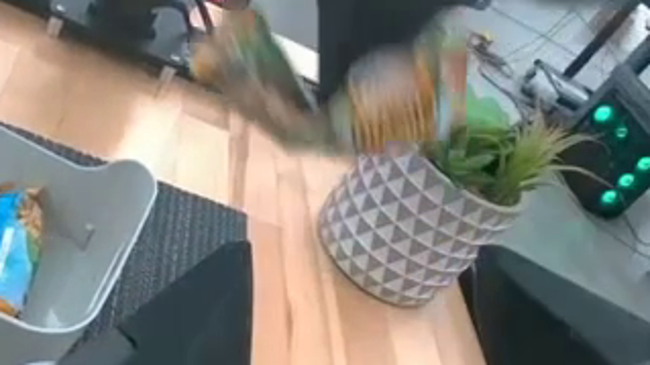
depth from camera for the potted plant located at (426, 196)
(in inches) About 19.4 inches
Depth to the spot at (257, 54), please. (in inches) About 10.2 inches
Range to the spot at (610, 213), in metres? About 3.614 metres
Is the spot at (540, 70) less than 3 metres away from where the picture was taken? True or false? False
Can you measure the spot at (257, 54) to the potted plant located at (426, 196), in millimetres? About 262 millimetres
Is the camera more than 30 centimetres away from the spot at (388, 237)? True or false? True
